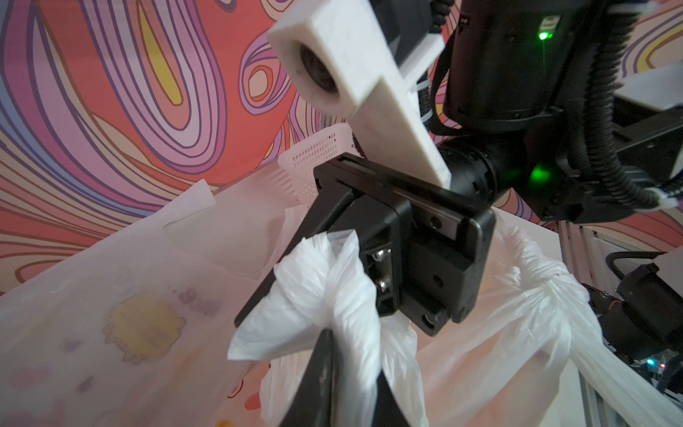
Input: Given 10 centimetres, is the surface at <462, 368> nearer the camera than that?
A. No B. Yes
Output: A. No
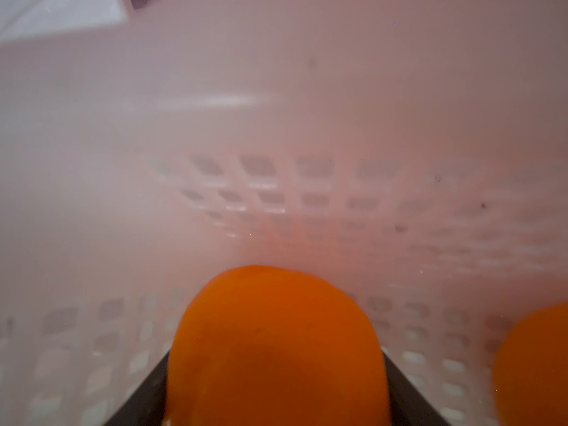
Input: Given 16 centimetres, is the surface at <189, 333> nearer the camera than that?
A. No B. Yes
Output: B. Yes
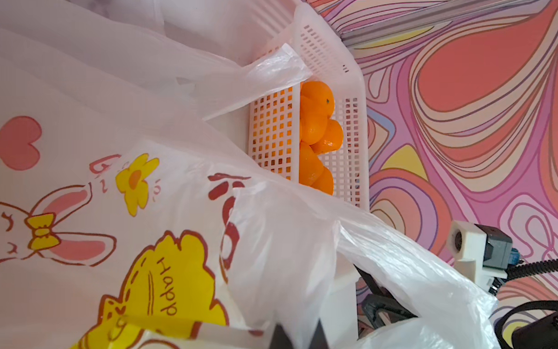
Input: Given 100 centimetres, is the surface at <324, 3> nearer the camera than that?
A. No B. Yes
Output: B. Yes
